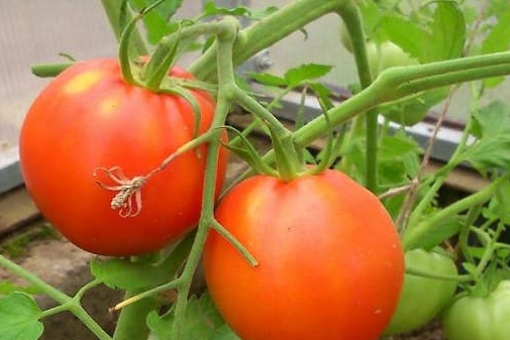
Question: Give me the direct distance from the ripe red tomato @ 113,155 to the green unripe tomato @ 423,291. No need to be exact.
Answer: 0.30 metres.

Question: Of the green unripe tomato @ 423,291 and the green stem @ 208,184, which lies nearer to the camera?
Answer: The green stem.

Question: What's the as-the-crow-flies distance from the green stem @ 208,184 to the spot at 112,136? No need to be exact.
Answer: 0.04 metres.

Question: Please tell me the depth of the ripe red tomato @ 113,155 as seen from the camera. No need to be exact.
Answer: 0.46 metres.

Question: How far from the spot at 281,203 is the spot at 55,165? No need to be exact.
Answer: 0.09 metres.

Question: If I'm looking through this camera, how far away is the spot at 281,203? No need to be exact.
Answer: 0.46 metres.

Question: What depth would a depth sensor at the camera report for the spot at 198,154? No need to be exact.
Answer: 0.47 metres.

